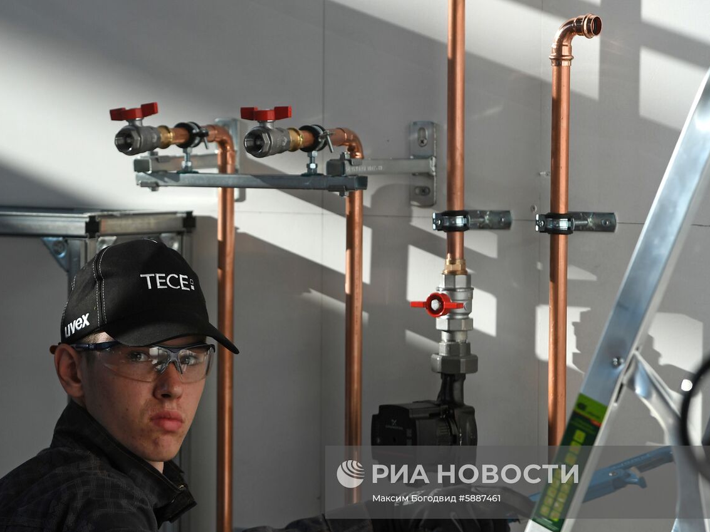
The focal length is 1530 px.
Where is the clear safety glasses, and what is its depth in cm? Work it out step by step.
Pixel: (152, 360)
Endpoints: (72, 346), (210, 363)
Size in pixels = √((210 - 72)² + (363 - 346)²) = 139 px
True size ≈ 18.6 cm
Depth = focal length × true size / size in pixels = 1530 × 18.6 / 139 = 204.7 cm
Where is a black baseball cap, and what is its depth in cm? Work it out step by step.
Pixel: (138, 297)
Endpoints: (69, 293), (204, 301)
Size in pixels = √((204 - 69)² + (301 - 293)²) = 135 px
True size ≈ 17.9 cm
Depth = focal length × true size / size in pixels = 1530 × 17.9 / 135 = 202.9 cm
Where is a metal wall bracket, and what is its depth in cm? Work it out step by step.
Pixel: (254, 181)
Endpoints: (136, 178), (366, 183)
Size in pixels = √((366 - 136)² + (183 - 178)²) = 230 px
True size ≈ 42.1 cm
Depth = focal length × true size / size in pixels = 1530 × 42.1 / 230 = 280.1 cm
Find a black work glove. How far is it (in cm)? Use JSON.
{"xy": [446, 521], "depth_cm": 198.4}
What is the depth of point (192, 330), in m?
2.018
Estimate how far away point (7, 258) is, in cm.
295.3
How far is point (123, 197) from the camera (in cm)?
304.2
